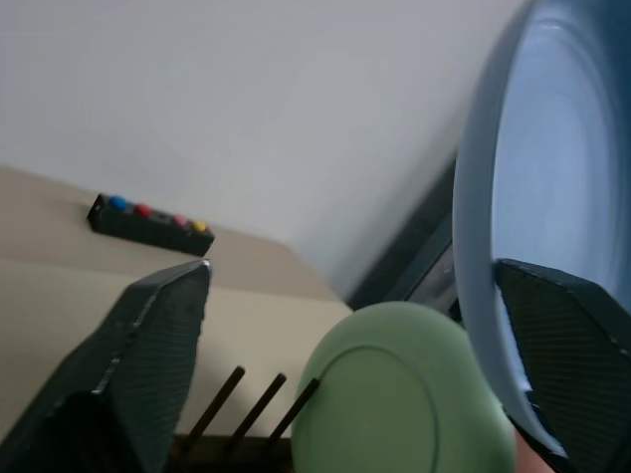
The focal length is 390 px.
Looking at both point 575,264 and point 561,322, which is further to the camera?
point 575,264

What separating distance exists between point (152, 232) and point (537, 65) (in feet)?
1.642

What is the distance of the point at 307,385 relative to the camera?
0.286 m

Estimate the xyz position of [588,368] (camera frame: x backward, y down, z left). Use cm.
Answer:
(-6.8, 2.3, -4.8)

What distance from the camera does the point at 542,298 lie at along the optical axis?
0.082m

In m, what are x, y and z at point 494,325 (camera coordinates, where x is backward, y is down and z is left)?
(-0.103, 0.023, -0.047)

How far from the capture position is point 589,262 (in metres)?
0.189

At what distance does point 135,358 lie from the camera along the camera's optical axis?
63mm

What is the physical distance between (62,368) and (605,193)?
234 millimetres

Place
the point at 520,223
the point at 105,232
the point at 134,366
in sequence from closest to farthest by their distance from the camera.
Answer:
1. the point at 134,366
2. the point at 520,223
3. the point at 105,232

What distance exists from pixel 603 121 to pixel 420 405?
176mm

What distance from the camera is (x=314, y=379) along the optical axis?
28.3 centimetres

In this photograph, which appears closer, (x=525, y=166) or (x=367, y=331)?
(x=525, y=166)

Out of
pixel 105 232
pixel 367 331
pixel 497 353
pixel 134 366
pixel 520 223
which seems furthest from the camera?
pixel 105 232

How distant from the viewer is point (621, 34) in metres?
0.172

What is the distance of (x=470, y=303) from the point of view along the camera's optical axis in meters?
0.105

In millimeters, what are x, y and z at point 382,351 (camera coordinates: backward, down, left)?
(-253, 74, -43)

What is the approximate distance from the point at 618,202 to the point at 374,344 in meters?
0.158

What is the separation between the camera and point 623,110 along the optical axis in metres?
0.188

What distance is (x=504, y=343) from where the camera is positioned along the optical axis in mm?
103

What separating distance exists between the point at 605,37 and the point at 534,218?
90 millimetres

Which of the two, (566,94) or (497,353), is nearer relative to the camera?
(497,353)

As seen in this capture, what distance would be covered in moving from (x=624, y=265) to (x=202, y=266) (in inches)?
8.28
